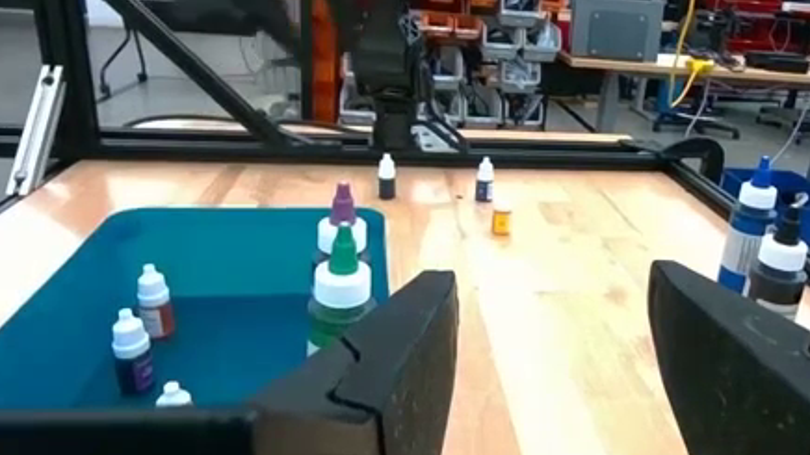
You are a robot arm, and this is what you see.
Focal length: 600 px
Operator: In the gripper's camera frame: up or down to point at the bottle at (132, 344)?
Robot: Down
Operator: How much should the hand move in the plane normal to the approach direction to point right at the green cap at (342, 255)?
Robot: 86 mm to the left; 82 mm down
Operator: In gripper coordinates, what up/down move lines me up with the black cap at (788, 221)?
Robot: 103 mm down
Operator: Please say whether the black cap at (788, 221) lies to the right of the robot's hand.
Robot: Yes
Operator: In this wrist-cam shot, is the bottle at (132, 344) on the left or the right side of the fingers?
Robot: Left
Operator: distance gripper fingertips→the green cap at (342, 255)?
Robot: Roughly 206 mm
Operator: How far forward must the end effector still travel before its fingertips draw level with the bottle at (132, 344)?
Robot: Roughly 180 mm
